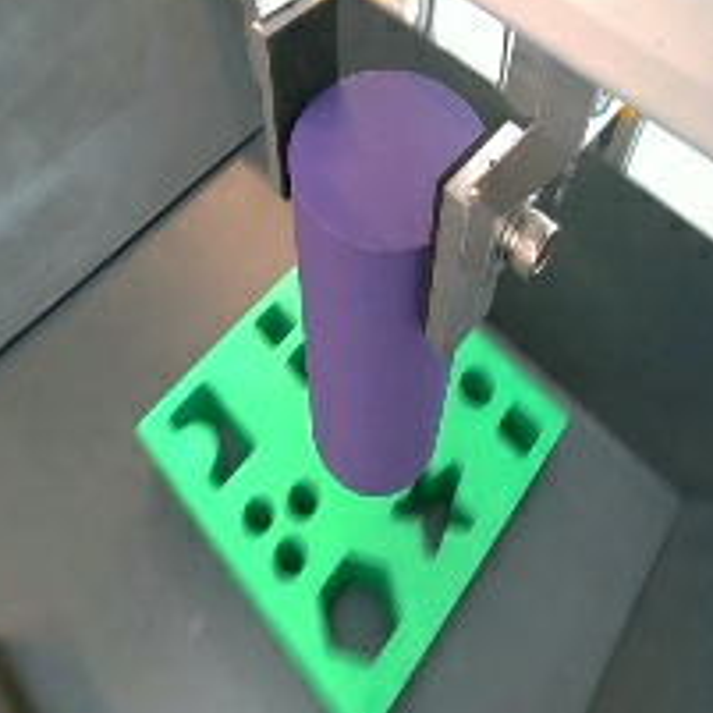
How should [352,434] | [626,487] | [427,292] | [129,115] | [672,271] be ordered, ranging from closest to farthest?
1. [427,292]
2. [352,434]
3. [672,271]
4. [626,487]
5. [129,115]

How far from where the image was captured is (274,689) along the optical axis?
0.383 m

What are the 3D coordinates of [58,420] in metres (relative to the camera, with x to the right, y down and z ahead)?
(-0.253, 0.041, 0.464)

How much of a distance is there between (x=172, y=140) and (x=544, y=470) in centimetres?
43.2

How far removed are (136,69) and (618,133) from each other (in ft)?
1.480

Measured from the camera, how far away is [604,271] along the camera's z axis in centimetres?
40.7

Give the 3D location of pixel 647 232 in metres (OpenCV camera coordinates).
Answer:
(0.196, -0.063, 0.372)

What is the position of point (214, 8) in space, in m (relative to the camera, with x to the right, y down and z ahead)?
(-0.152, -0.280, 0.583)

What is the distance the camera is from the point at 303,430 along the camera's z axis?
41.0cm

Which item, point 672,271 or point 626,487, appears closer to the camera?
point 672,271

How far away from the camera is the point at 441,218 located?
11.4 centimetres

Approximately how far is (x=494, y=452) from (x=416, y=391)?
0.858 feet

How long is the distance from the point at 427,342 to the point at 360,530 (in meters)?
0.250

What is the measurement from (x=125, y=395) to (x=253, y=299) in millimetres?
130

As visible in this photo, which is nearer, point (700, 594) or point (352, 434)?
point (352, 434)

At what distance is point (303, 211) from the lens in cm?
12.8

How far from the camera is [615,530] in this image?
43.7 cm

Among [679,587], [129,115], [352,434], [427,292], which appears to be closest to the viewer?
[427,292]

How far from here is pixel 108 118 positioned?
0.531m

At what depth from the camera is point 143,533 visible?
42.6cm

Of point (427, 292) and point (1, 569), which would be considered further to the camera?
point (1, 569)

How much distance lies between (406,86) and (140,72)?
0.491 meters

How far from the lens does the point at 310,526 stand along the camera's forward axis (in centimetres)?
38.0
